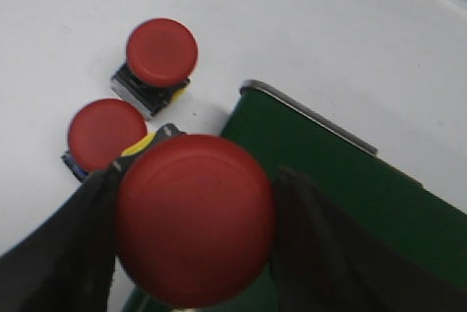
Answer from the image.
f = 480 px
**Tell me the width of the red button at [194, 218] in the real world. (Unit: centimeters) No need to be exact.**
4 centimeters

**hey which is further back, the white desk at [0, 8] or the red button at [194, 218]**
The white desk

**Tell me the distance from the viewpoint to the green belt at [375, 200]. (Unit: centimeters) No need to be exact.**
26 centimeters

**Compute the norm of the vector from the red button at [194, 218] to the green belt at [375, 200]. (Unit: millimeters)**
177 millimeters

